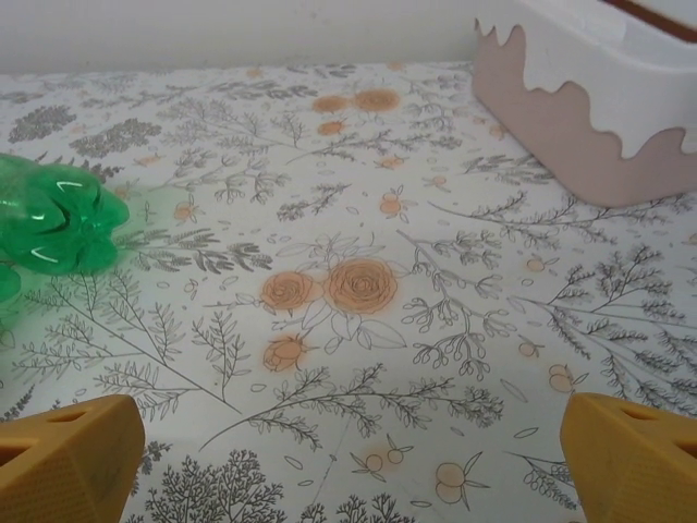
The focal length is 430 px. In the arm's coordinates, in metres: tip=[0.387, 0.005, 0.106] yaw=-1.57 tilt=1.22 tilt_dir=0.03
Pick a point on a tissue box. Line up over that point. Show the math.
Tissue box: at (591, 86)
Where the gripper would land: (371, 519)
Offset right in the image ≈ 0.125 m
Offset up in the image ≈ 0.180 m
Image right, in the arm's axes = (cos(yaw), sin(yaw)) = (cos(-1.57), sin(-1.57)) = (0.001, -1.000)
Image up, in the arm's axes = (-sin(yaw), cos(yaw)) = (1.000, 0.001)
Move = offset right × image right + offset up × image up = 0.125 × (0.001, -1.000) + 0.180 × (1.000, 0.001) = (0.180, -0.125) m
Target = tip + move = (0.387, 0.005) + (0.180, -0.125) = (0.567, -0.120) m
Distance to move = √(0.180² + (-0.125)²) = 0.219 m
Lined up before the move (within 0.02 m)? 0.219 ≥ 0.02, so no
